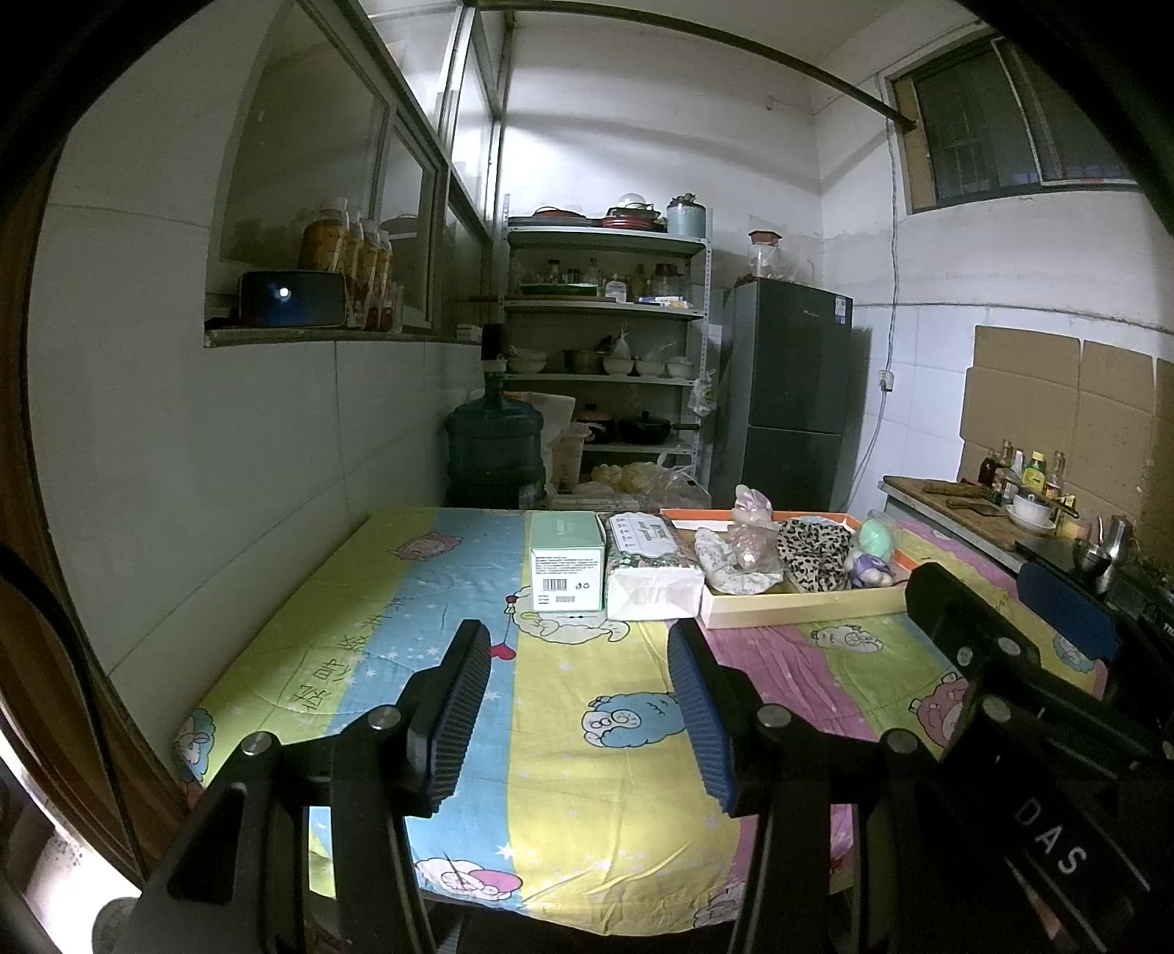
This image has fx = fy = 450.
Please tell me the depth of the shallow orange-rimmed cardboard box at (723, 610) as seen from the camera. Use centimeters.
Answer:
37.4 cm or so.
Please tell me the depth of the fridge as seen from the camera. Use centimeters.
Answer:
192.1 cm or so.
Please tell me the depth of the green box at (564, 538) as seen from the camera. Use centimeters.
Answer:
40.4 cm or so.
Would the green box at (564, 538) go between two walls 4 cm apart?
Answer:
No
